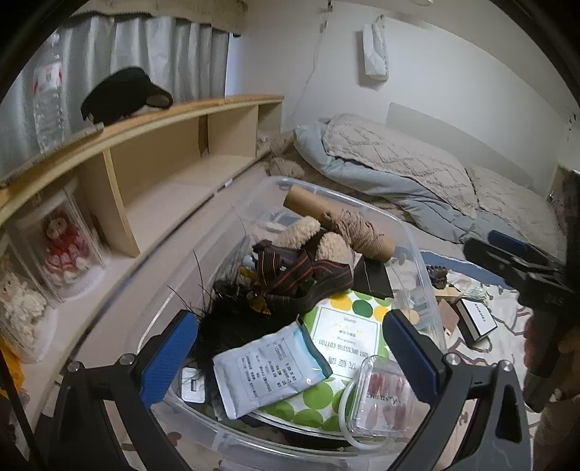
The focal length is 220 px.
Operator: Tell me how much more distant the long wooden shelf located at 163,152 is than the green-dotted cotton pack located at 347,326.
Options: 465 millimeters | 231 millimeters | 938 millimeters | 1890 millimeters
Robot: 465 millimeters
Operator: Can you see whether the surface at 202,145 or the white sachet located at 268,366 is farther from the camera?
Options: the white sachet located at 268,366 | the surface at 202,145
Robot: the surface at 202,145
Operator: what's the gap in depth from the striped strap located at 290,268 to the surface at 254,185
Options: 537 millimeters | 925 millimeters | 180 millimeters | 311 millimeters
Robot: 537 millimeters
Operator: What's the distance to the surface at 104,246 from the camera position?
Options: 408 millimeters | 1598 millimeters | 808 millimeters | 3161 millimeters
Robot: 408 millimeters
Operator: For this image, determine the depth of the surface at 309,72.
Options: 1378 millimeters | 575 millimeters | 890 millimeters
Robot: 890 millimeters
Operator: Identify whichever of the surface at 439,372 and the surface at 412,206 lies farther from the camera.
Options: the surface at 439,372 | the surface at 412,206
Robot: the surface at 412,206
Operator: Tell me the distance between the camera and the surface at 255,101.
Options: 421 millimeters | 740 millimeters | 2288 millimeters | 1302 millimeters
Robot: 740 millimeters
